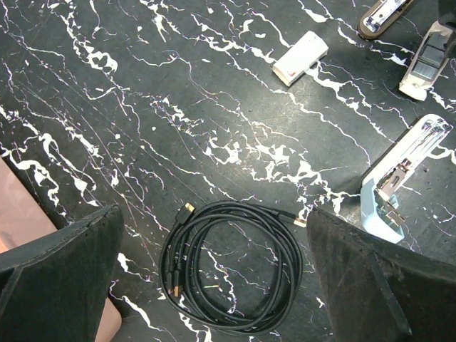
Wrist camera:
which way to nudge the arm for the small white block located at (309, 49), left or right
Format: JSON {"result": "right"}
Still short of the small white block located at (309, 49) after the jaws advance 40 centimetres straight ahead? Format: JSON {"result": false}
